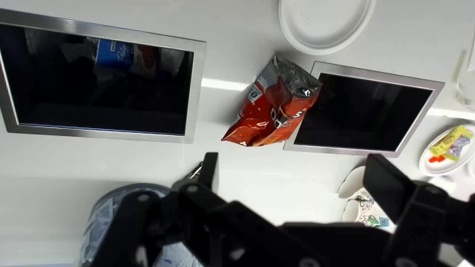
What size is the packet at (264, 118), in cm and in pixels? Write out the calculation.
True size ≈ 15.8 cm
Opposite edges: (244, 146), (301, 68)
Size in pixels = √((301 − 244)² + (146 − 68)²) = 97 px
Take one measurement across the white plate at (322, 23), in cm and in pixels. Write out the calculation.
True size ≈ 13.1 cm
Opposite edges: (281, 27), (364, 27)
Size in pixels = 364 − 281 = 83 px
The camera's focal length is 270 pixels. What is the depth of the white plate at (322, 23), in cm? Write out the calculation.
Depth = focal length × true size ÷ size in pixels = 270 × 13.1 ÷ 83 = 42.6 cm
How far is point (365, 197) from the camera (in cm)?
63.9
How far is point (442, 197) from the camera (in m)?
0.111
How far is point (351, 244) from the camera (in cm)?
8.7
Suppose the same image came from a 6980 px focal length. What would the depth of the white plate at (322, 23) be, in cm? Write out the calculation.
Depth = focal length × true size ÷ size in pixels = 6980 × 13.1 ÷ 83 = 1101.7 cm
